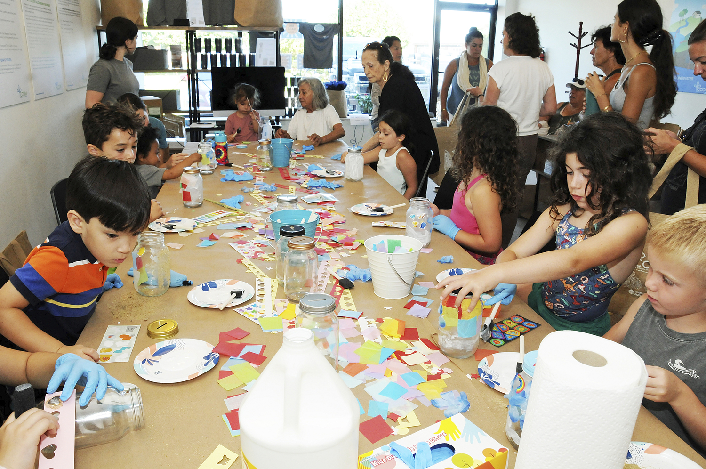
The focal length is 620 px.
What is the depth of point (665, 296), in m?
1.308
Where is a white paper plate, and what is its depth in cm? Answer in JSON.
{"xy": [175, 360], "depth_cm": 126.7}
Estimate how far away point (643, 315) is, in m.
1.459
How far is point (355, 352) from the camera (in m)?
1.313
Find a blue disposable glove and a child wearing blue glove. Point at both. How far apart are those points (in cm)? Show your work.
Blue disposable glove: pixel (81, 377), depth: about 112.4 cm
Child wearing blue glove: pixel (579, 229), depth: about 176.2 cm
Gap in the image plane: about 117.1 cm
Depth gap = 176.2 - 112.4 = 63.8 cm
Total distance = sqrt(gap in the image plane^2 + depth gap^2) = sqrt(117.1^2 + 63.8^2) = 133.4 cm
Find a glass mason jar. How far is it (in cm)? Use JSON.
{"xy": [519, 399], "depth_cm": 105.1}
